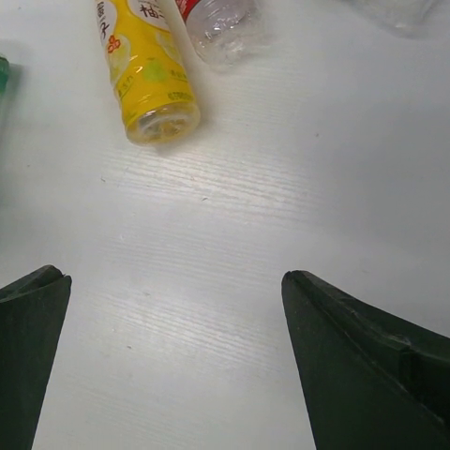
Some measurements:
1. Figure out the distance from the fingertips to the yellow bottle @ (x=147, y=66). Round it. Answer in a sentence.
The gap between the jaw tips and the yellow bottle @ (x=147, y=66) is about 0.24 metres.
